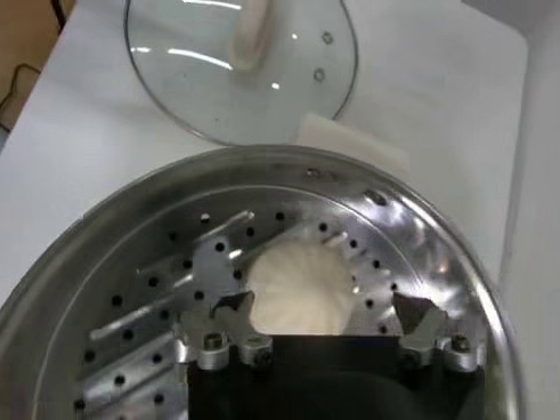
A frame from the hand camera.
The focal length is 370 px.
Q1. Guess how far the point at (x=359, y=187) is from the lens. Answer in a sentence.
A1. In camera coordinates, the point at (x=359, y=187) has a depth of 0.247 m.

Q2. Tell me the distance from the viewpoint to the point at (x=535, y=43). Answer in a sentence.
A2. From where the picture was taken, the point at (x=535, y=43) is about 0.564 m away.

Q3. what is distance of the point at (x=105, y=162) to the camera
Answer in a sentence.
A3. The point at (x=105, y=162) sits 0.411 m from the camera.

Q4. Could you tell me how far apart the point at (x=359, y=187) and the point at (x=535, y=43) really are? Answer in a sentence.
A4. The actual distance between the point at (x=359, y=187) and the point at (x=535, y=43) is close to 0.537 m.

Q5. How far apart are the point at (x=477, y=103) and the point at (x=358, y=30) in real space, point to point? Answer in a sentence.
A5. distance from the point at (x=477, y=103) to the point at (x=358, y=30) is roughly 0.200 m

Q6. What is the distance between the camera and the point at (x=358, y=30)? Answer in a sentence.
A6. The point at (x=358, y=30) is at a depth of 0.499 m.

